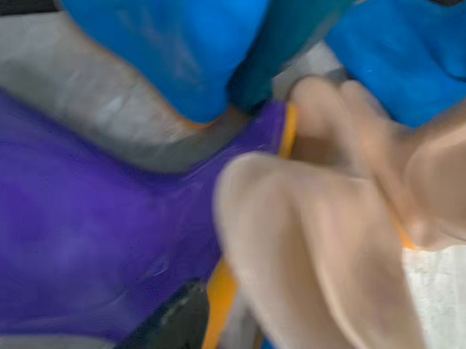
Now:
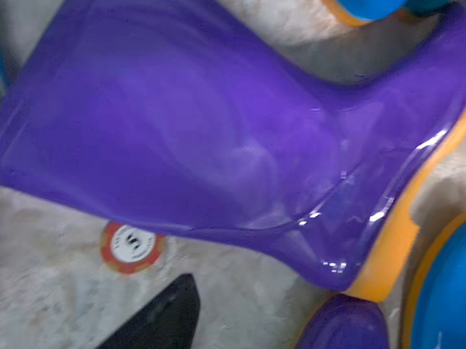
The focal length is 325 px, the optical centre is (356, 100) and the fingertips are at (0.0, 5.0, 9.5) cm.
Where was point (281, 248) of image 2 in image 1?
[109, 327]
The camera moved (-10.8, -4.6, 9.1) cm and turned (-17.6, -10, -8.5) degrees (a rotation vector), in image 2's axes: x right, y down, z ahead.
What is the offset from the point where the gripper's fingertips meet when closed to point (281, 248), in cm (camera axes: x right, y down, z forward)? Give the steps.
Match in image 1: (109, 327)
Lens distortion: small
With the camera's turn undone = (109, 327) rotated by (17.6, 10, 8.5) degrees = (195, 162)
Shift in x = 195 − 281 = -86 px
Pixels from centre = 195 − 356 = -161 px
Depth = (focal length × move right − pixels from centre × move ahead) ÷ shift = (325 × (-10.8) − (-161) × 9.1) ÷ (-86) = (-3510 − (-1465.1)) ÷ (-86) = -2044.9 ÷ (-86) = 23.8 cm
Right of the camera ≈ -5.4 cm
Down from the camera ≈ 10.1 cm
Offset = (right, down, depth) − fingertips = (-5.4, 10.1, 23.8) − (0.0, 5.0, 9.5) = (-5.4, 5.1, 14.3) cm
If I closed now, would that point be between the fingertips? no
